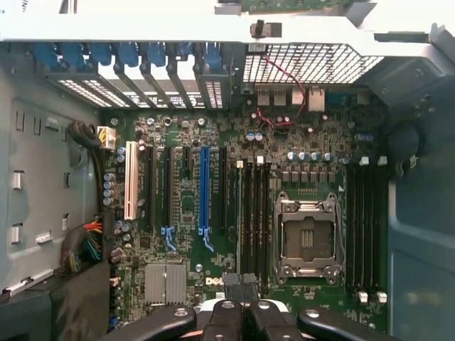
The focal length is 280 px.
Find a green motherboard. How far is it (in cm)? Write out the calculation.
Location: (190, 150)
Edge pixels: (116, 214), (357, 212)
Apparent size = sqrt((357 - 116)**2 + (214 - 212)**2) = 241 px
Real size ~ 27.3 cm
Depth = focal length * real size / apparent size = 280 * 27.3 / 241 = 31.7 cm
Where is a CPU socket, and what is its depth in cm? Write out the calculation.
Location: (306, 249)
Edge pixels: (307, 276), (309, 201)
Apparent size = sqrt((309 - 307)**2 + (276 - 201)**2) = 75 px
Real size ~ 8.4 cm
Depth = focal length * real size / apparent size = 280 * 8.4 / 75 = 31.4 cm
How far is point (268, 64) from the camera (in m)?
0.24
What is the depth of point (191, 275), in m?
0.32
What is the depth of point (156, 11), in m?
0.34
